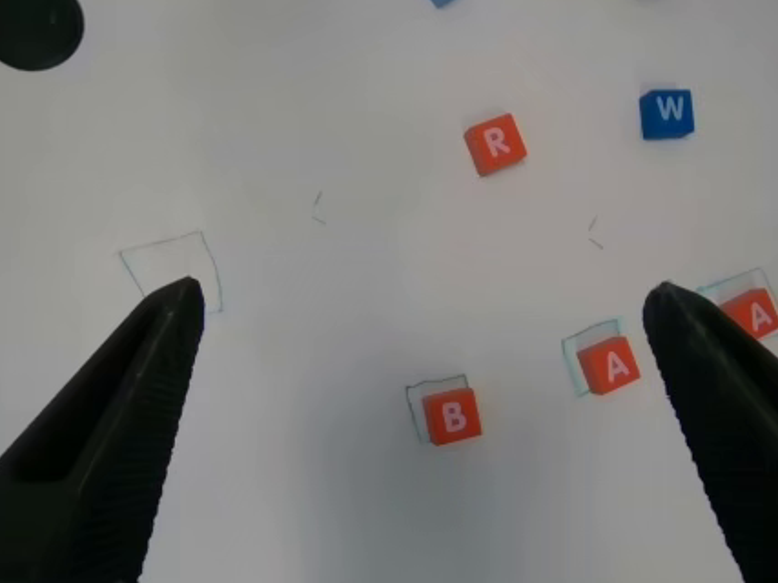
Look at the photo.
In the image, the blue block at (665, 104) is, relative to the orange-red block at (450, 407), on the right.
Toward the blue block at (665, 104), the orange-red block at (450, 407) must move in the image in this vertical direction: up.
